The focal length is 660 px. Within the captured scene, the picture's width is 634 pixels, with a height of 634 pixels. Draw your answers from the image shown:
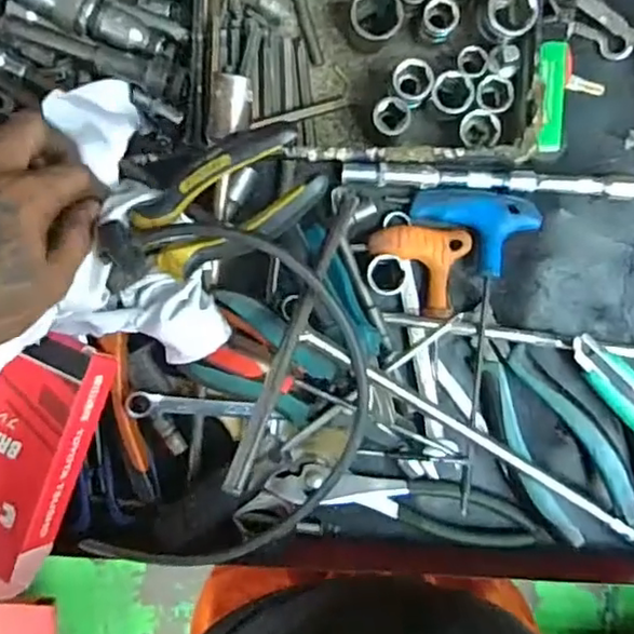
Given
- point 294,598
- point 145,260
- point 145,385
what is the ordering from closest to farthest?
point 145,260, point 145,385, point 294,598

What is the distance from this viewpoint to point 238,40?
0.422 metres

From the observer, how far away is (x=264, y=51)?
1.385ft

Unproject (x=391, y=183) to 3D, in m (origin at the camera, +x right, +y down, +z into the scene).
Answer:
(0.049, -0.090, 0.444)

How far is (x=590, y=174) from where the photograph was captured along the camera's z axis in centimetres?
45.8

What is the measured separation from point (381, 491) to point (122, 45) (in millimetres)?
338

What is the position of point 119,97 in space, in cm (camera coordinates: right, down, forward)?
(-12.7, -14.0, 40.9)

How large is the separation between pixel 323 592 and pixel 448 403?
0.596 feet

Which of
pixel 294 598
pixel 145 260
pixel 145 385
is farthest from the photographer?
pixel 294 598

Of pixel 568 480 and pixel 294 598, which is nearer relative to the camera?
pixel 568 480

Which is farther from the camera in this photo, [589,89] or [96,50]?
[589,89]

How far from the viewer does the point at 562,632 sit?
4.786 ft

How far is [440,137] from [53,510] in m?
0.343

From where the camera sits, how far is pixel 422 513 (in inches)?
18.36

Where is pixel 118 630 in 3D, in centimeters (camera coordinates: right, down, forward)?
(-43.5, 68.2, 141.5)

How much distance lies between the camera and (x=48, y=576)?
1.397 metres

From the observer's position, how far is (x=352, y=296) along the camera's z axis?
427 millimetres

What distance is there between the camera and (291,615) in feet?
1.687

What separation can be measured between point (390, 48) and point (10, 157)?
0.849ft

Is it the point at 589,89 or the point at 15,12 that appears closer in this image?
the point at 15,12

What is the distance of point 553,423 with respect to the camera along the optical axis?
46.2 cm

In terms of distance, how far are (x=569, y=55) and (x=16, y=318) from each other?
377 millimetres

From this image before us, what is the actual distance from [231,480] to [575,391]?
10.08 inches
